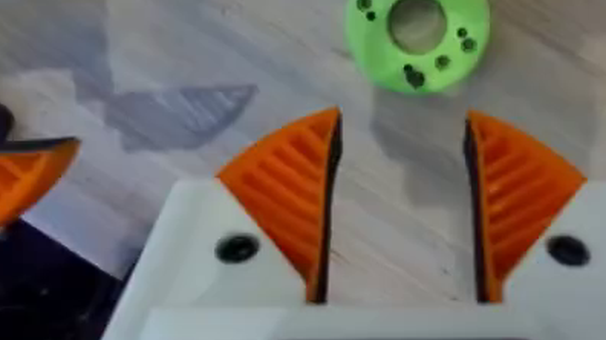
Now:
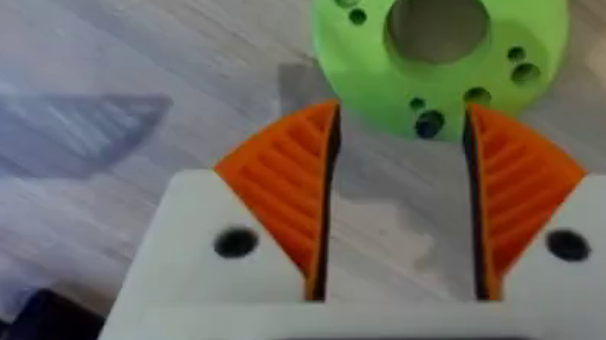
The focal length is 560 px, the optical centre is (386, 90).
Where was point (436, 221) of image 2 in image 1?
[428, 167]
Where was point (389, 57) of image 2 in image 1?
[390, 39]
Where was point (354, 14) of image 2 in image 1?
[368, 14]
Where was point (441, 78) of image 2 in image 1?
[421, 51]
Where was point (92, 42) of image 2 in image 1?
[214, 51]
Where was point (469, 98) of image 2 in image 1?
[438, 64]
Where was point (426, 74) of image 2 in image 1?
[411, 49]
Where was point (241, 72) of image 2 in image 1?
[302, 65]
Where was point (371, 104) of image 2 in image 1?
[380, 70]
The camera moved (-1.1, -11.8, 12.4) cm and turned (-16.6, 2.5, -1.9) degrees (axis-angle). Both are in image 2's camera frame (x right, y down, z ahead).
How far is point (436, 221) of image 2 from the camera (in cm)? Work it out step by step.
In image 1: (428, 167)
Lens distortion: small
Without the rotation = (428, 167) rotated by (16.6, -2.5, 1.9) degrees = (404, 5)
Disparity in y = 5 - 221 = -216 px
Pixels from centre = 5 - 90 = -85 px
Depth = (focal length * move down - pixels from centre * move ahead) / disparity = (560 * (-11.8) - (-85) * 12.4) / (-216) = (-6608 - (-1054)) / (-216) = -5554 / (-216) = 25.7 cm
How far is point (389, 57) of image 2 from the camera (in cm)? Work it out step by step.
In image 1: (390, 39)
Lens distortion: small
Without the rotation = (390, 39) rotated by (16.6, -2.5, 1.9) degrees = (369, -134)
Disparity in y = -134 - 57 = -191 px
Pixels from centre = -134 - 90 = -224 px
Depth = (focal length * move down - pixels from centre * move ahead) / disparity = (560 * (-11.8) - (-224) * 12.4) / (-191) = (-6608 - (-2777.6)) / (-191) = -3830.4 / (-191) = 20.1 cm
